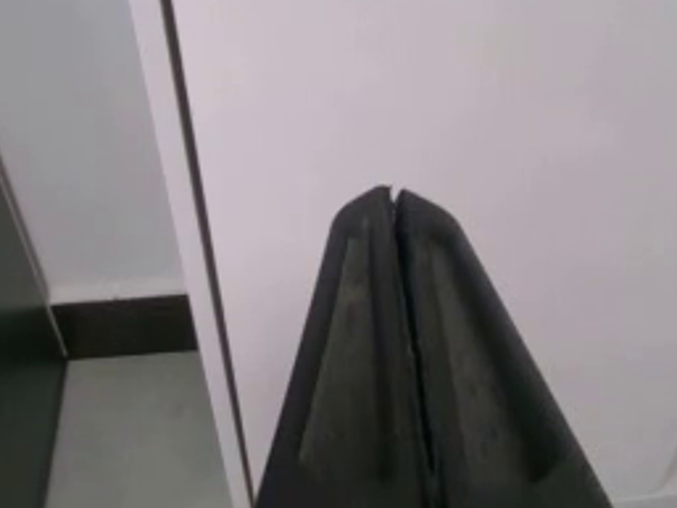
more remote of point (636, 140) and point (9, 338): point (9, 338)
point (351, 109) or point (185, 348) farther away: point (185, 348)
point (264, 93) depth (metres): 0.291
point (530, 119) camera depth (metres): 0.315
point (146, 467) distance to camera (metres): 0.729
